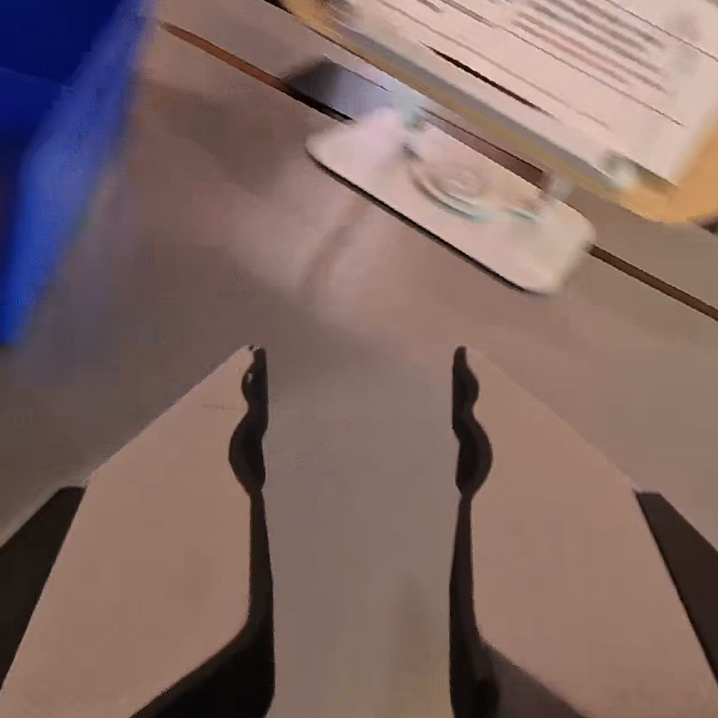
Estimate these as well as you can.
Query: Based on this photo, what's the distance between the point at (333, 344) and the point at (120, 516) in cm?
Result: Roughly 30.7 cm in a straight line.
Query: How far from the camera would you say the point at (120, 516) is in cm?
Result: The depth is 8.6 cm.
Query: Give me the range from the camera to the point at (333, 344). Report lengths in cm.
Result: Depth: 39.1 cm.
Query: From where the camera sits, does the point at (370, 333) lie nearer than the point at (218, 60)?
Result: yes
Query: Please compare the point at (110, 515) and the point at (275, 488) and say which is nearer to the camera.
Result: The nearer one is the point at (110, 515).
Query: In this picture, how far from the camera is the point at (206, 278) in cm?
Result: The camera is 39.8 cm from the point at (206, 278).
